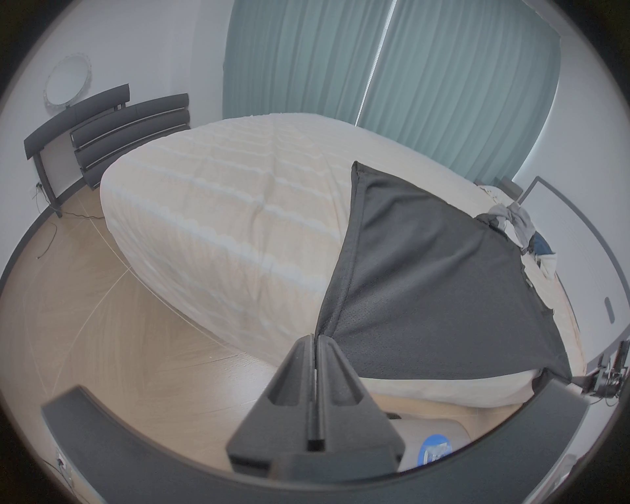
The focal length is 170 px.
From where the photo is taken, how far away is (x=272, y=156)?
32.5 cm

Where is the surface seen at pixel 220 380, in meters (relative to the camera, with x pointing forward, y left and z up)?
(0.374, 0.266, -0.364)

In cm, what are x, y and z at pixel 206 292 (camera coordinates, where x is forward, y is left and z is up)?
(19.8, 14.1, -5.2)

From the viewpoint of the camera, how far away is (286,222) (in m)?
0.21

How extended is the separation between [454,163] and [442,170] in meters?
0.83

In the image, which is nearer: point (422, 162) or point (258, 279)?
point (258, 279)

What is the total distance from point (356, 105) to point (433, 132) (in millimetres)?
733

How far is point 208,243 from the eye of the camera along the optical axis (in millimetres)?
173

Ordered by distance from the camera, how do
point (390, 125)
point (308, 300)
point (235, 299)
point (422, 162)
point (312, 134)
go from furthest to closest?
point (390, 125), point (422, 162), point (312, 134), point (235, 299), point (308, 300)

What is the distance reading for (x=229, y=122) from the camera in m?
0.49

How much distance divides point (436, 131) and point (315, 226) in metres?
1.76

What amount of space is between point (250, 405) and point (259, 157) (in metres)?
0.62

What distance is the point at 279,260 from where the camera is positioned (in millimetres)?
174

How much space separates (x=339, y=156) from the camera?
1.391ft

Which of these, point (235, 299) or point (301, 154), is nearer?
point (235, 299)

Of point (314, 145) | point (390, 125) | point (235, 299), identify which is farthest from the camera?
point (390, 125)

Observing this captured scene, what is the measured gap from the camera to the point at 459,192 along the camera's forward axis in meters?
0.58

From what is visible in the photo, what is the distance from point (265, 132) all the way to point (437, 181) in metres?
0.65

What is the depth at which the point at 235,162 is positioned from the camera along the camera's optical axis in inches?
11.22

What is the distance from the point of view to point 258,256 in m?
0.17

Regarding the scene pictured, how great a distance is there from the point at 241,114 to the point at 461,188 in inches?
89.51

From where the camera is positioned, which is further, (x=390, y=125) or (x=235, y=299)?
(x=390, y=125)

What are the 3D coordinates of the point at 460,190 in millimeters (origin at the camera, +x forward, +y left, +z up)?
(612, -683, 288)
